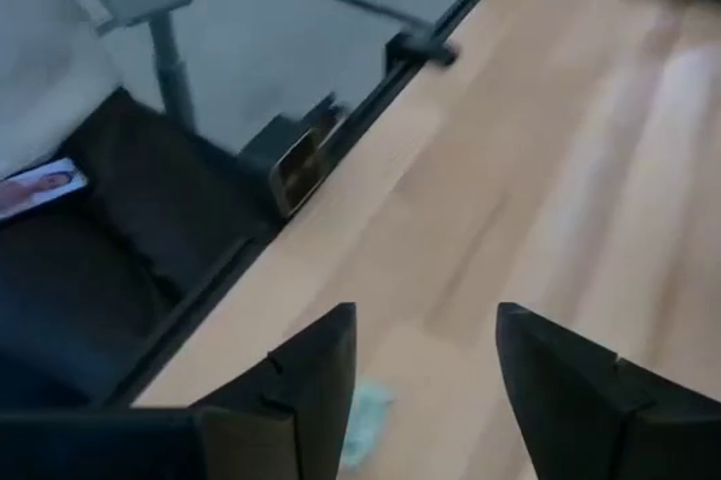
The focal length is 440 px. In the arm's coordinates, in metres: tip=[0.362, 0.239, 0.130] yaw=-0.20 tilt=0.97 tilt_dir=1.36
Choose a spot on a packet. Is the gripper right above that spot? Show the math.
Packet: at (369, 410)
Spot straight below the gripper: (402, 433)
Error right in the image ≈ -0.016 m
Error up in the image ≈ 0.010 m
Image right, in the arm's axes = (cos(yaw), sin(yaw)) = (cos(-0.20), sin(-0.20)) = (0.980, -0.199)
Image up, in the arm's axes = (-sin(yaw), cos(yaw)) = (0.199, 0.980)
Move = error right * image right + error up * image up = -0.016 * (0.980, -0.199) + 0.010 * (0.199, 0.980) = (-0.014, 0.013) m
Goal = tip + move = (0.362, 0.239) + (-0.014, 0.013) = (0.348, 0.252) m
Length of the move = sqrt((-0.014)^2 + 0.013^2) = 0.019 m
Lined up (within 0.02 m)? 0.019 < 0.02, so yes
